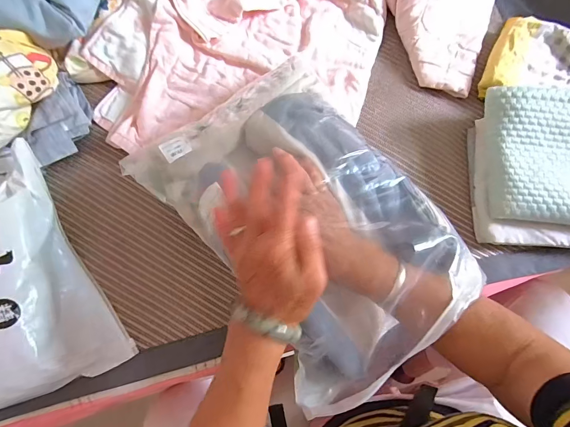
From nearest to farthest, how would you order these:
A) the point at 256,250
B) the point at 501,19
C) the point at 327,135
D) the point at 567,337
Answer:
1. the point at 256,250
2. the point at 327,135
3. the point at 567,337
4. the point at 501,19

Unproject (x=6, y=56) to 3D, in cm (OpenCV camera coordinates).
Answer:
(-36.8, -20.8, 45.6)

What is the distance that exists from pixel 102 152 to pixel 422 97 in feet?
1.788

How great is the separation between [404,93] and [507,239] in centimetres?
28.8

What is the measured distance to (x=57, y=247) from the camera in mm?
486

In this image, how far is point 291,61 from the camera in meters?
0.472

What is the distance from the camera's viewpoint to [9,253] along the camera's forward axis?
0.423 meters

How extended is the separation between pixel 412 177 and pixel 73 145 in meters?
0.544

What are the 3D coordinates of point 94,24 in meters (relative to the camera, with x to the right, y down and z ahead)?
(-0.295, -0.296, 0.531)

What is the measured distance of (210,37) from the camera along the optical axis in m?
0.559

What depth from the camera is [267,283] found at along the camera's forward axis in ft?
0.914

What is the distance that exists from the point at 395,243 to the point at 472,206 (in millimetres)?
208

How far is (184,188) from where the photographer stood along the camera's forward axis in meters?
0.403

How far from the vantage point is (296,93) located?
0.428 metres

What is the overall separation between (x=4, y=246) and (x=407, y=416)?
0.530 meters

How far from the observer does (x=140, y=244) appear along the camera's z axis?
20.50 inches

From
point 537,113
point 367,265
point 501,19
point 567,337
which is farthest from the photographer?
point 501,19

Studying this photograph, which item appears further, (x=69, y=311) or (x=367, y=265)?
(x=69, y=311)

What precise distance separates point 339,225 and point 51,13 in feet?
1.626

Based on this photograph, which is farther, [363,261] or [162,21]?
[162,21]

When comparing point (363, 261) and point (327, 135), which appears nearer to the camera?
point (363, 261)

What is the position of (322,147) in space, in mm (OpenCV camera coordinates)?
(46, -78, 381)

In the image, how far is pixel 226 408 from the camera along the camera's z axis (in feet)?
0.881
